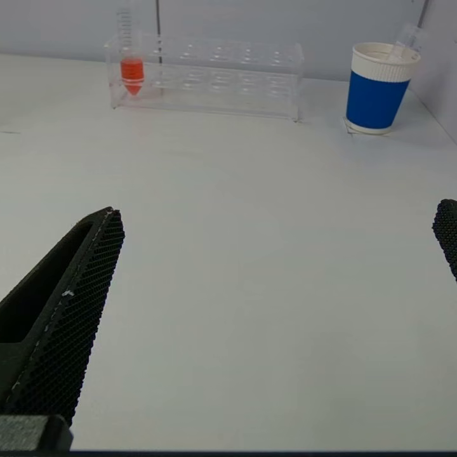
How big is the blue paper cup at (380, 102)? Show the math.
True size ≈ 11.0 cm
Endpoints: (377, 134), (387, 43)
Size in the image = √((387 − 377)² + (134 − 43)²) = 92 px
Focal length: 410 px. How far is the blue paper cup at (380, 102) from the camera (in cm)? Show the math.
Depth = focal length × true size ÷ size in the image = 410 × 11.0 ÷ 92 = 49.0 cm
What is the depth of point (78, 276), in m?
0.10
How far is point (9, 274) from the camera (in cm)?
28.8
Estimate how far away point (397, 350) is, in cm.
26.1
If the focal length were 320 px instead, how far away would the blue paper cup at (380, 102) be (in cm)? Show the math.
Depth = focal length × true size ÷ size in the image = 320 × 11.0 ÷ 92 = 38.3 cm
